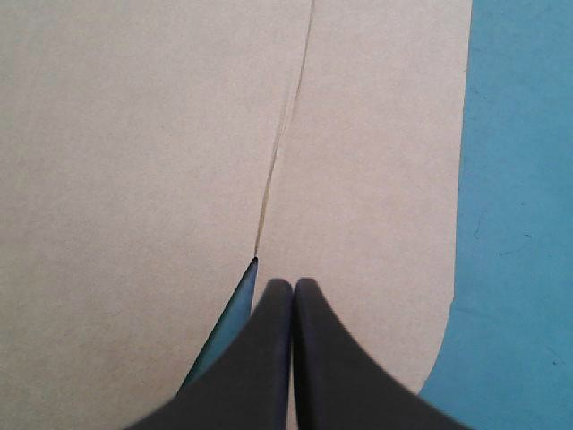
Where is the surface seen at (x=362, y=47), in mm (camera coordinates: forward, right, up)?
(265, 46, 88)

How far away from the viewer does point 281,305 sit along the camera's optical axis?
10.1 cm

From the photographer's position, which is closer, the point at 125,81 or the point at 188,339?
the point at 188,339

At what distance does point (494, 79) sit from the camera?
0.866ft

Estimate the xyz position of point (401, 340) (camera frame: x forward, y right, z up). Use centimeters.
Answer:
(21.8, 5.7, -7.2)

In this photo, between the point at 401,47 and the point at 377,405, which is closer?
the point at 377,405

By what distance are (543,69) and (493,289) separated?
0.454ft

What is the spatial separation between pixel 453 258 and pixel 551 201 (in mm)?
66

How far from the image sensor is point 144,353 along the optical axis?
0.209 meters

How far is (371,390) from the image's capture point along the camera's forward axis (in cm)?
7.0

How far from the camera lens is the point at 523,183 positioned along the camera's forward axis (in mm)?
246

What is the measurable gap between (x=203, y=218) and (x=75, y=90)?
0.101 m

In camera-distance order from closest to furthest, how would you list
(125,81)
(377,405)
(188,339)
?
(377,405) < (188,339) < (125,81)

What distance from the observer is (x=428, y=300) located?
22.5 cm

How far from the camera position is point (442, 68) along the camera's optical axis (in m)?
0.264

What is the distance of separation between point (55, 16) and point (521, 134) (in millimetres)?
274

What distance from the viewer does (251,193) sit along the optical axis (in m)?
0.235

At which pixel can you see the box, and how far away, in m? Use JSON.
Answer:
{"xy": [135, 134], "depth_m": 0.241}
